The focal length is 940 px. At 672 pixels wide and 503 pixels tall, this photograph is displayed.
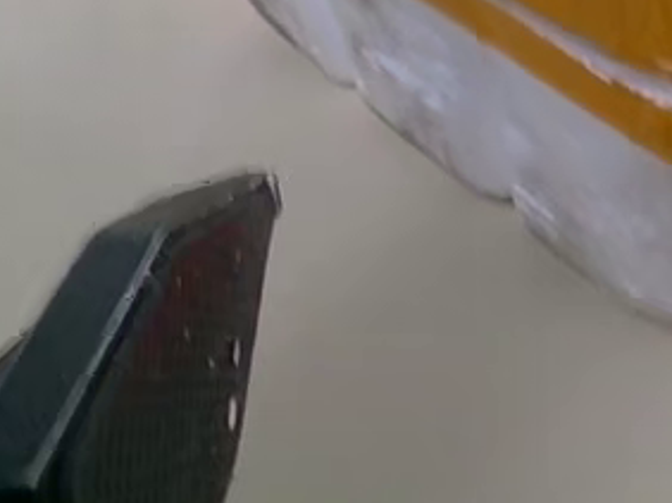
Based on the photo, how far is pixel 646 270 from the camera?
0.23 m

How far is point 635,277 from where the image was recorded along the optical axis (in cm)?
23.7

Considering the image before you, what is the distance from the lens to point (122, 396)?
0.07 meters

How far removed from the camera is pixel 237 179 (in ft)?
0.33

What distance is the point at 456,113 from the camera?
0.26 metres

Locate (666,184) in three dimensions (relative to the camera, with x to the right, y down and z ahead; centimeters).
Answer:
(7.0, -1.4, 19.3)

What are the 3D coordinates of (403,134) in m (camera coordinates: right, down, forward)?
(0.023, -0.039, 0.316)

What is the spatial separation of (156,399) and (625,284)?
19.2 cm

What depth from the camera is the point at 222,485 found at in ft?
0.29

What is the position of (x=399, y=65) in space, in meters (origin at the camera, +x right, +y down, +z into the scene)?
(0.019, -0.055, 0.277)

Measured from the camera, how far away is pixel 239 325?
92 millimetres

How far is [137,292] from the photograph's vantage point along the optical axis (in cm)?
7.2

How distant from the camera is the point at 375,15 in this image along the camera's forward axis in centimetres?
26.4
